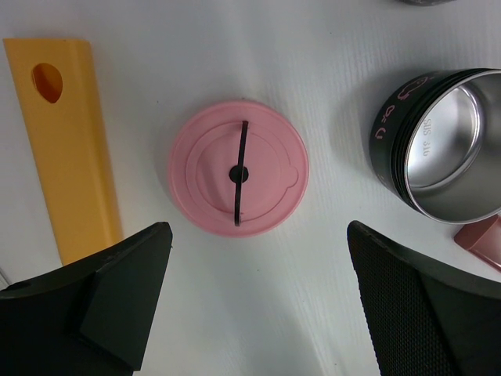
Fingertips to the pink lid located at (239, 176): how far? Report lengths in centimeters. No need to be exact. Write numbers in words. Ten centimetres
